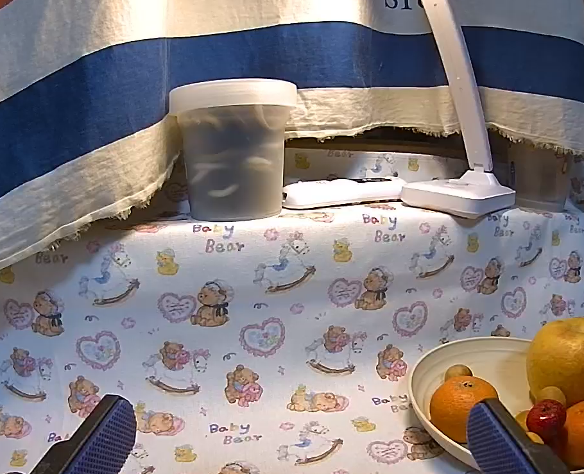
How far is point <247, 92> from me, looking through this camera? 273 millimeters
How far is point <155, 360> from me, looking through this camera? 284 millimeters
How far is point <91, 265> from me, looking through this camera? 259 millimeters
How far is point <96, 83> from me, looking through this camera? 217 millimeters
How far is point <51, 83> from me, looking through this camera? 209 millimeters
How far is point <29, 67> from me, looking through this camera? 202 millimeters
